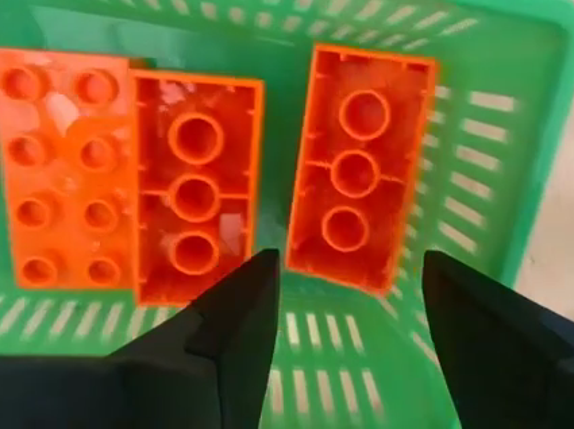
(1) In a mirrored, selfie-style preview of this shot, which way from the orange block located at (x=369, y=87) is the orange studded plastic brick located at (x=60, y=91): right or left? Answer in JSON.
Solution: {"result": "right"}
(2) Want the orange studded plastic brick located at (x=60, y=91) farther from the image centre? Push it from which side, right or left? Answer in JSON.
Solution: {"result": "right"}
